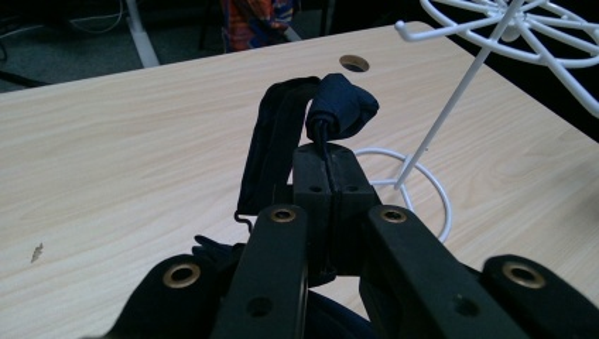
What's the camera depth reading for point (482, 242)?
0.320 m
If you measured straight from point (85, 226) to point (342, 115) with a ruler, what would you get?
0.265 m
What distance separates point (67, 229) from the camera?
0.264 m
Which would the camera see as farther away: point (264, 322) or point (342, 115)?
Point (342, 115)
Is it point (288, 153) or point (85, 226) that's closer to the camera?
Point (288, 153)
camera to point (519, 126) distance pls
0.461 m
